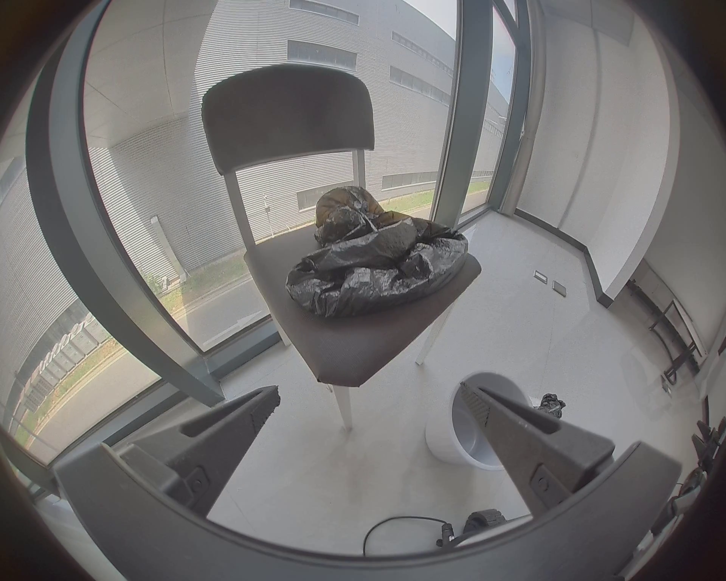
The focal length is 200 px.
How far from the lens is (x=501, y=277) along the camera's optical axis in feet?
3.544

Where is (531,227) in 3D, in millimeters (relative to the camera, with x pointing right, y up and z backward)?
(2051, 766, -1845)

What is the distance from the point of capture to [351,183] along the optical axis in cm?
54.0

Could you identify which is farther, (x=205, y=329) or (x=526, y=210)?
(x=526, y=210)

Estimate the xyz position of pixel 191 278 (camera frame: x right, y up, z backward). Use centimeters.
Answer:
(-47.5, 3.5, -43.5)

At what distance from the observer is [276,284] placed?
29.1cm

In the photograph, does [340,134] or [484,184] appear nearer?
[340,134]

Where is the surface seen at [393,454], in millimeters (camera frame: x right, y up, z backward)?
(89, -464, -452)

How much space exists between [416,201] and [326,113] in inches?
32.27

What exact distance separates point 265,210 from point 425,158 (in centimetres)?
88.9

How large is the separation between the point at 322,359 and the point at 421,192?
1.097m

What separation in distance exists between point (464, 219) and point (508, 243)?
17.55 inches

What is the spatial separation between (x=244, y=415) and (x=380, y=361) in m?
0.171

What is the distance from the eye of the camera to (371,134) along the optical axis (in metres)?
0.430

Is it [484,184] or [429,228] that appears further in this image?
[484,184]

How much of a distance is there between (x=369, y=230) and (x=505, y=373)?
77.5 cm

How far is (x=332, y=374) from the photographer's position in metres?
0.204

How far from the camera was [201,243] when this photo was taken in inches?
16.28

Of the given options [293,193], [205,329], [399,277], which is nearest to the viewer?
[399,277]

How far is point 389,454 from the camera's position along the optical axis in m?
0.451

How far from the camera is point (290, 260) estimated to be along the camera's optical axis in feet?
1.108

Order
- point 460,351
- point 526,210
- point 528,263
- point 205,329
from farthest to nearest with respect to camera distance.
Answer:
point 526,210 → point 528,263 → point 460,351 → point 205,329

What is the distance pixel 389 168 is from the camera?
0.753 meters
